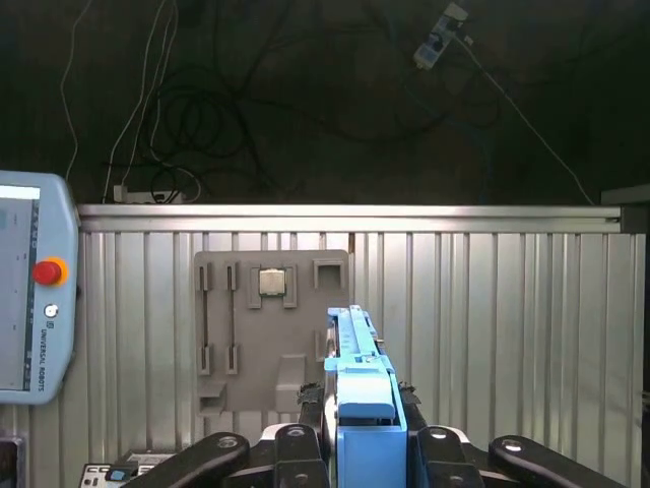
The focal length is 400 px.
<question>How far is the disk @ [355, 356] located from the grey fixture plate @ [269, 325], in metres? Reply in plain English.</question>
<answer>distance from the disk @ [355, 356] to the grey fixture plate @ [269, 325] is roughly 0.397 metres</answer>
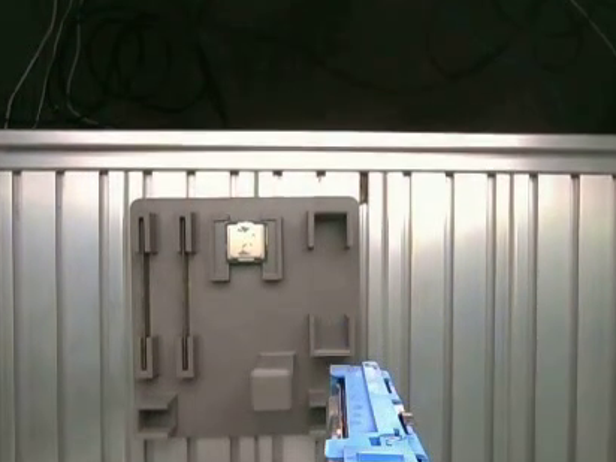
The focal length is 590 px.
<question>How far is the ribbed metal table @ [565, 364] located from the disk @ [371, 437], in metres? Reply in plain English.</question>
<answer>distance from the ribbed metal table @ [565, 364] to the disk @ [371, 437] is roughly 0.457 metres</answer>
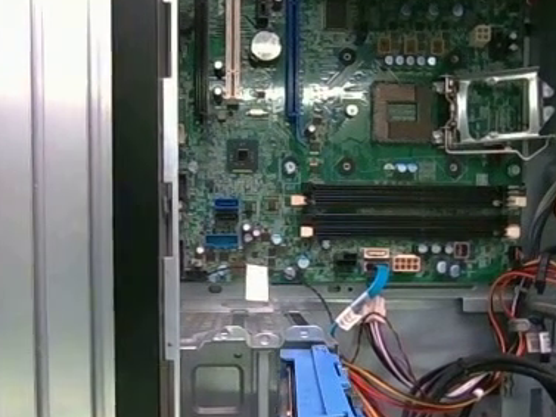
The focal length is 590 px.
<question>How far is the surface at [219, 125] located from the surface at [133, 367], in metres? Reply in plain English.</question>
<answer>distance from the surface at [219, 125] to the surface at [133, 367] is roughly 0.209 metres</answer>
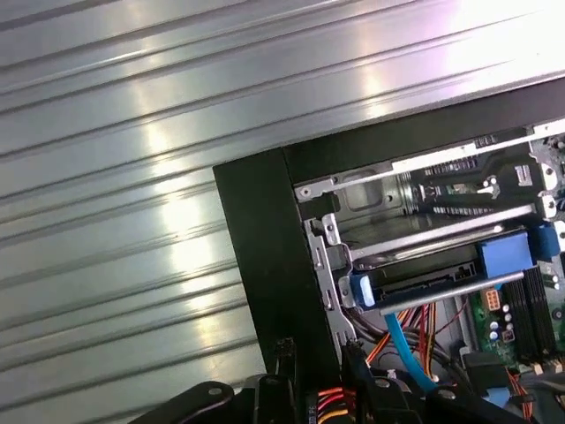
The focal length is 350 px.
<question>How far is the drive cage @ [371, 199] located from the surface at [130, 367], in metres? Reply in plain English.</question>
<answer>distance from the drive cage @ [371, 199] to the surface at [130, 367] is roughly 0.291 metres</answer>
